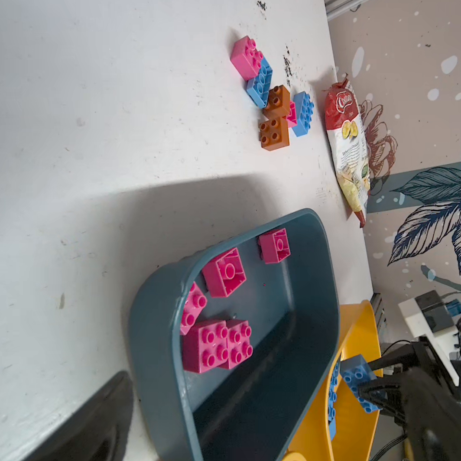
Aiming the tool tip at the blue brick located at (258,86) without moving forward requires 0 inches to the left and 2 inches up.
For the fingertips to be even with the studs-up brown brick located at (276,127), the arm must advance 12 inches.
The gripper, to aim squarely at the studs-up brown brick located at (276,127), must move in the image up.
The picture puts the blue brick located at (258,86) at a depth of 15 inches.
